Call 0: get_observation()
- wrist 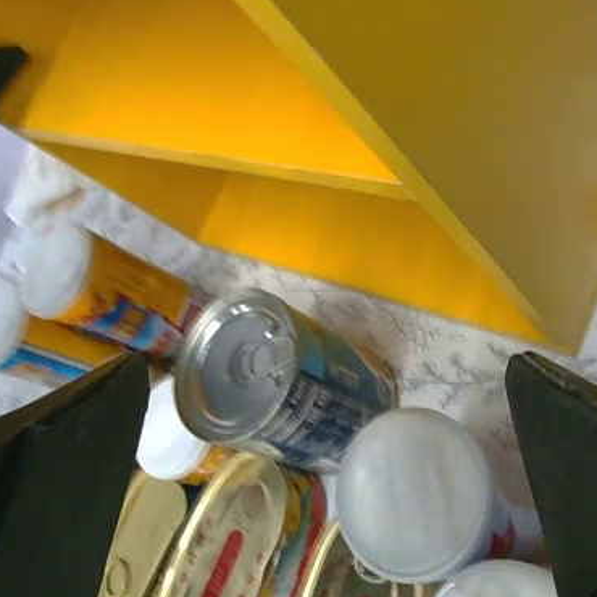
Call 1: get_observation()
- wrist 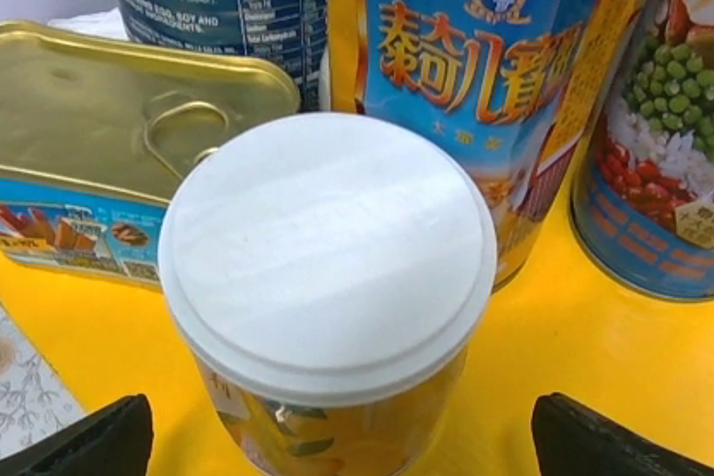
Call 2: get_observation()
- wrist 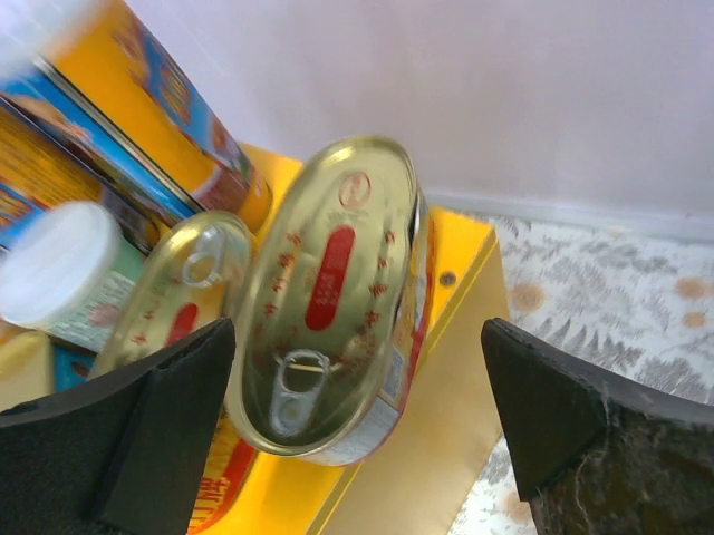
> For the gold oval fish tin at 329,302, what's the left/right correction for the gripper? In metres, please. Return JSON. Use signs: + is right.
{"right_m": -0.012}
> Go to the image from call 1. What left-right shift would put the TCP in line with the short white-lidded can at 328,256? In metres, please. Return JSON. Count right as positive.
{"right_m": -0.003}
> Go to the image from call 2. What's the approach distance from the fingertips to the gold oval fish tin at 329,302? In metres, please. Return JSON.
{"value_m": 0.024}
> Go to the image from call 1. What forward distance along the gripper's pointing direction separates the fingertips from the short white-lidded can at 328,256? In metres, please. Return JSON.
{"value_m": 0.008}
